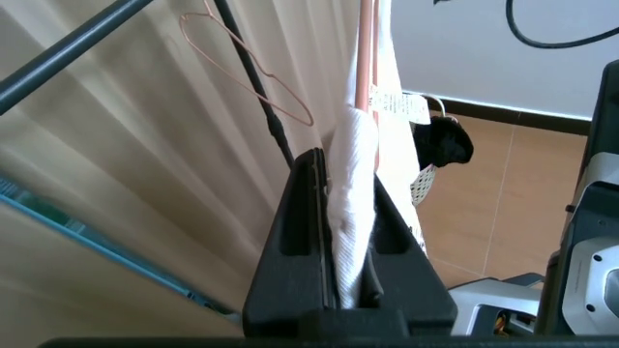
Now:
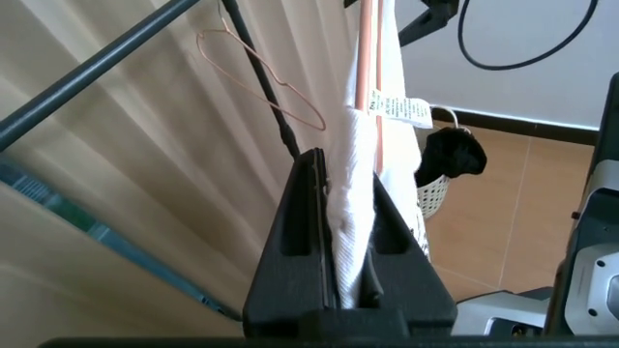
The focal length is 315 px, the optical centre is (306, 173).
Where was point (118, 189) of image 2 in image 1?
[95, 185]
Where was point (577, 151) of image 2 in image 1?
[561, 139]
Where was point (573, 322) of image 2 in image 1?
[570, 319]
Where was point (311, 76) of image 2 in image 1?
[298, 64]
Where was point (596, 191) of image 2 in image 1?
[591, 184]
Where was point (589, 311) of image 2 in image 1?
[587, 307]
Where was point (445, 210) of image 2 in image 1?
[431, 198]
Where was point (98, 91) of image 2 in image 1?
[68, 79]
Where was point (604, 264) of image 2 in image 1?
[600, 258]
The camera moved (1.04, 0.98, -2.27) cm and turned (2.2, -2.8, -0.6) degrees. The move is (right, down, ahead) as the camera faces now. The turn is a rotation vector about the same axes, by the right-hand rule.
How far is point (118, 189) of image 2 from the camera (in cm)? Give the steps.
In image 1: (95, 185)
Lens distortion: small
Corrected for the turn = (95, 185) rotated by (-2.2, 2.8, 0.6) degrees = (116, 195)
Shift in y = 195 - 189 = 6 px, too small to triangulate
Estimated depth ≈ 65.6 cm
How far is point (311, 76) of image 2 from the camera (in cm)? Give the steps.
In image 1: (298, 64)
Lens distortion: small
Corrected for the turn = (298, 64) rotated by (-2.2, 2.8, 0.6) degrees = (314, 77)
Shift in x = 314 - 311 = 3 px, too small to triangulate
Estimated depth ≈ 114.7 cm
